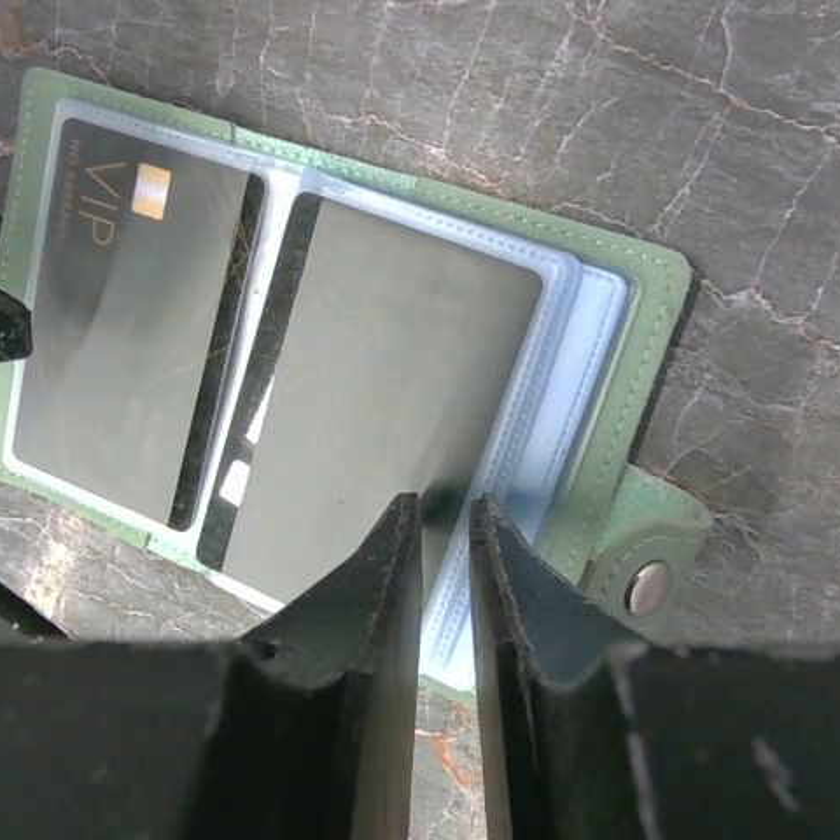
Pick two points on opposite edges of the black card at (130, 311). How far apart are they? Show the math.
Actual span ≈ 8.5 cm
Edges: (92, 492), (165, 148)
Span in pixels = √((165 - 92)² + (492 - 148)²) = 352 px
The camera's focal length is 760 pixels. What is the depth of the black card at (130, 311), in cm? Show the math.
Distance from the camera = focal length × actual span / span in pixels = 760 × 8.5 / 352 = 18.4 cm
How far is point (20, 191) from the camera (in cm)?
18.2
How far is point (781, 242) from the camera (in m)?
0.139
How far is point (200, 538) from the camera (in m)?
0.181
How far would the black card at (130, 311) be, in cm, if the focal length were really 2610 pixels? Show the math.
Distance from the camera = focal length × actual span / span in pixels = 2610 × 8.5 / 352 = 63.0 cm
